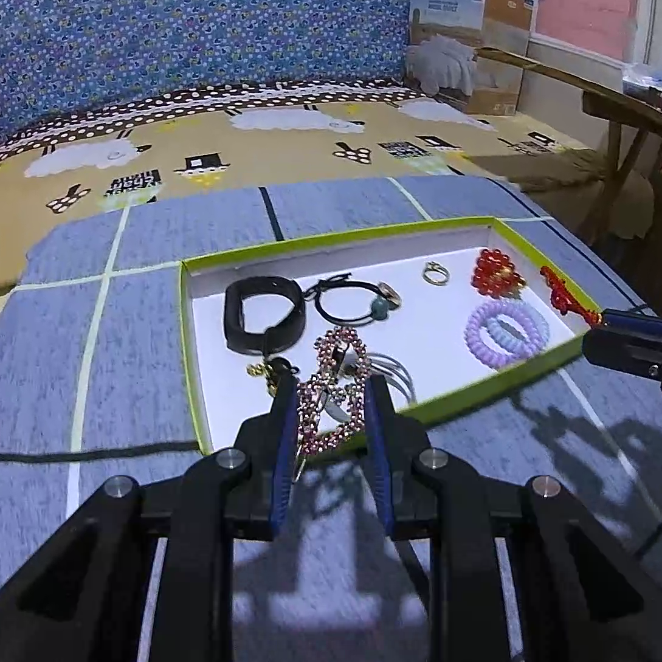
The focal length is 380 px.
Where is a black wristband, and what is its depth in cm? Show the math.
Pixel: (279, 337)
Endpoints: (224, 317), (305, 317)
Size in pixels = 305 - 224 = 81 px
Real size ≈ 5.1 cm
Distance from the camera = focal length * real size / size in pixels = 380 * 5.1 / 81 = 23.9 cm
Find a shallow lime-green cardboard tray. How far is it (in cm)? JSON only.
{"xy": [455, 402], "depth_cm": 18.1}
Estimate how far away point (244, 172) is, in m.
0.618
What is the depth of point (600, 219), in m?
0.732
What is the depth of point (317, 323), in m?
0.248
